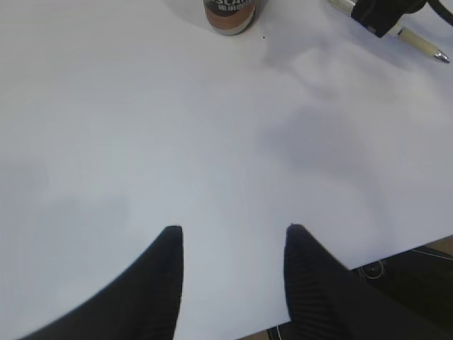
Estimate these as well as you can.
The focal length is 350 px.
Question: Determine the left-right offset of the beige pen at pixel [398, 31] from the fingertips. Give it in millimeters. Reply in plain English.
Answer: The arm's lateral step to align the jaws with the beige pen at pixel [398, 31] is 175 millimeters to the right.

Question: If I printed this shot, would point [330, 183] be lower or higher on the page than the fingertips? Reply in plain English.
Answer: In the shot, point [330, 183] appears higher than the fingertips.

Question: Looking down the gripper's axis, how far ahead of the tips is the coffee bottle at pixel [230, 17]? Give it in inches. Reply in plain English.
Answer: Along the gripper's pointing direction, the coffee bottle at pixel [230, 17] lies ahead of the fingertips by 10.8 inches.

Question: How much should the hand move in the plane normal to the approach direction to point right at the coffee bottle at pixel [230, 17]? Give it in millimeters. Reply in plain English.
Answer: In the gripper's own frame, pointing the fingers straight at the coffee bottle at pixel [230, 17] calls for a shift of 1 millimeter to the left and 79 millimeters up.

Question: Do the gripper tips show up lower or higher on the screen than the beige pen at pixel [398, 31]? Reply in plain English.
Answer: The gripper tips are lower in the frame.

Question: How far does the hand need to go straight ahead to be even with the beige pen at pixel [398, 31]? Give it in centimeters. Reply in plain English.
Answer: Looking down the gripper's axis, the fingertips are behind the beige pen at pixel [398, 31] by 29.1 centimeters.

